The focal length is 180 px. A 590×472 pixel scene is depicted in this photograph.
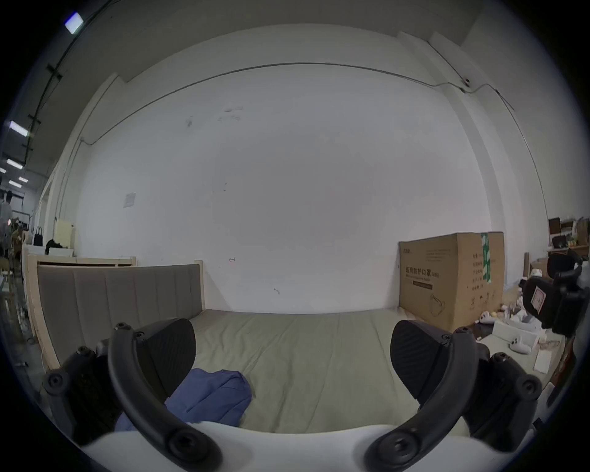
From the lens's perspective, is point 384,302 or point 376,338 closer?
point 376,338

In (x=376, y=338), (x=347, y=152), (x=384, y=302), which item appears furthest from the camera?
(x=347, y=152)

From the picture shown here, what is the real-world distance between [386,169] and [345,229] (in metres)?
0.64

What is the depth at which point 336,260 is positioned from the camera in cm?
120.9

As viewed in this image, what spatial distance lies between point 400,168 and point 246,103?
5.254ft

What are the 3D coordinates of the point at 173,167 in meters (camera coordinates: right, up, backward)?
(-1.194, 0.676, -1.376)

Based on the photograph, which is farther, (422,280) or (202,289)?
(202,289)

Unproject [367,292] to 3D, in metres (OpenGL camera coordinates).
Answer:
(0.533, -0.416, -1.170)

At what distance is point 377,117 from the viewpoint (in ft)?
4.34

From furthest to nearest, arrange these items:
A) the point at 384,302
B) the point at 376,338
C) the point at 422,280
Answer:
1. the point at 384,302
2. the point at 422,280
3. the point at 376,338

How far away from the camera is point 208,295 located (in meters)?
1.22

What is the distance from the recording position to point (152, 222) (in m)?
1.32

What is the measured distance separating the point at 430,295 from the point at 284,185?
1.23m

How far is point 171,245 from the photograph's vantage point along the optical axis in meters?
1.28

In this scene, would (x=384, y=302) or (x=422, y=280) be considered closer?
(x=422, y=280)

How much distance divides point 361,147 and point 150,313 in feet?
6.04

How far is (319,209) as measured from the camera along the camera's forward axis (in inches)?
49.34

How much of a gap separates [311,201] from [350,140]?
662mm

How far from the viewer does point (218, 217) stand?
1286 millimetres

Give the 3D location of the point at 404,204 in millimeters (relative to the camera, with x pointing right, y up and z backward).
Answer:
(880, 258, -1224)

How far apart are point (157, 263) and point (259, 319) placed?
3.599ft

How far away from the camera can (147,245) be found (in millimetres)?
1298

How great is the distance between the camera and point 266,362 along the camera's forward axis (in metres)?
0.55
